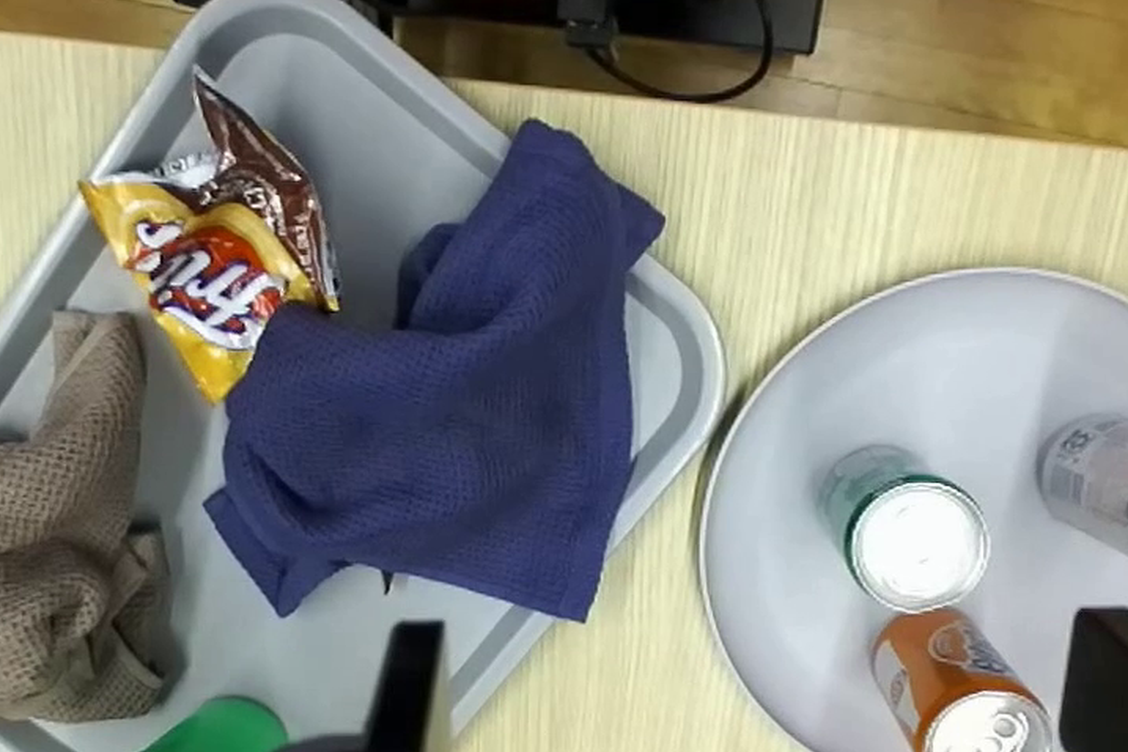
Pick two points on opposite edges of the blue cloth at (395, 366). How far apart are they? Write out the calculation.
Physical size ~ 17.7 cm
Edge pixels: (256, 350), (633, 394)
Size in pixels = sqrt((633 - 256)**2 + (394 - 350)**2) = 380 px
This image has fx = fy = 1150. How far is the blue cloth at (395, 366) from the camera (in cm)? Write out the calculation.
Distance from the camera = focal length * physical size / size in pixels = 1150 * 17.7 / 380 = 53.6 cm
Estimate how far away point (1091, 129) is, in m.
1.276
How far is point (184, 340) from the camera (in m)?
0.552
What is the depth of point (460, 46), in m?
1.214
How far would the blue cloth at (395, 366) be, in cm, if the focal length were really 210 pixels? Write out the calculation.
Distance from the camera = focal length * physical size / size in pixels = 210 * 17.7 / 380 = 9.8 cm
